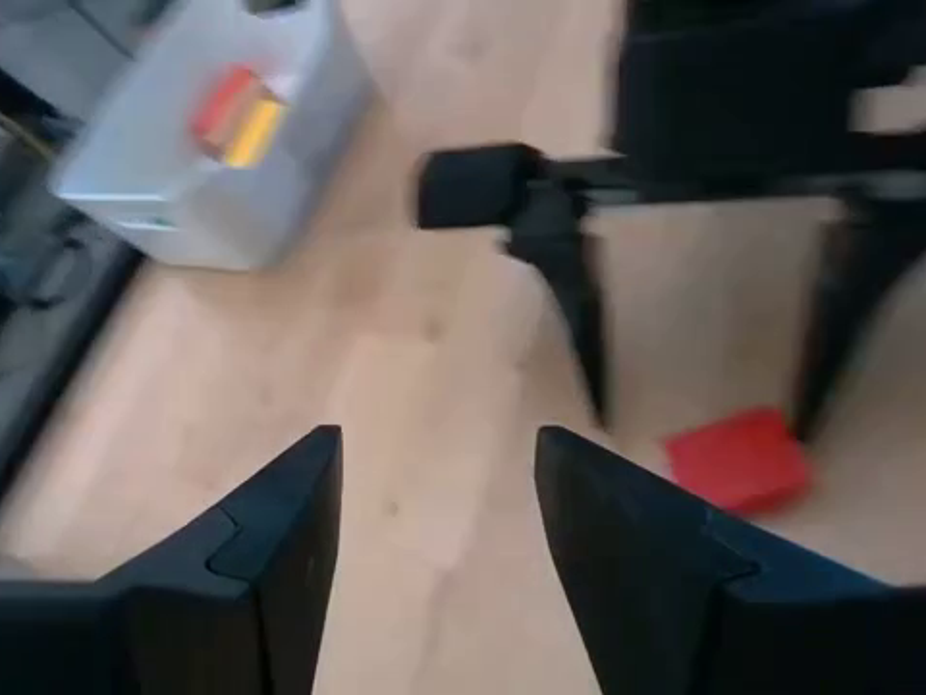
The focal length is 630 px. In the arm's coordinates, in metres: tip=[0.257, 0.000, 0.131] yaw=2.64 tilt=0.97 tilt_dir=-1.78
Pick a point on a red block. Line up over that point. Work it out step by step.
Red block: pixel (739, 460)
Where the gripper would land: (565, 610)
Offset right in the picture ≈ 0.066 m
Offset up in the picture ≈ 0.037 m
Picture right, in the arm's axes = (cos(yaw), sin(yaw)) = (cos(2.64), sin(2.64)) = (-0.877, 0.481)
Picture up, in the arm's axes = (-sin(yaw), cos(yaw)) = (-0.481, -0.877)
Move = offset right · picture right + offset up · picture up = 0.066 · (-0.877, 0.481) + 0.037 · (-0.481, -0.877) = (-0.076, -0.001) m
New position = tip + move = (0.257, 0.000) + (-0.076, -0.001) = (0.181, -0.001) m
Length of the move = √((-0.076)² + (-0.001)²) = 0.076 m
Lined up already (within 0.02 m)? 0.076 ≥ 0.02, so no
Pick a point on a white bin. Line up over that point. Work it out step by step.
White bin: pixel (211, 215)
Where the gripper would land: (565, 610)
Offset right in the picture ≈ -0.154 m
Offset up in the picture ≈ 0.210 m
Picture right, in the arm's axes = (cos(yaw), sin(yaw)) = (cos(2.64), sin(2.64)) = (-0.877, 0.481)
Picture up, in the arm's axes = (-sin(yaw), cos(yaw)) = (-0.481, -0.877)
Move = offset right · picture right + offset up · picture up = -0.154 · (-0.877, 0.481) + 0.210 · (-0.481, -0.877) = (0.034, -0.258) m
New position = tip + move = (0.257, 0.000) + (0.034, -0.258) = (0.291, -0.258) m
Length of the move = √(0.034² + (-0.258)²) = 0.260 m
Lined up already (within 0.02 m)? 0.260 ≥ 0.02, so no
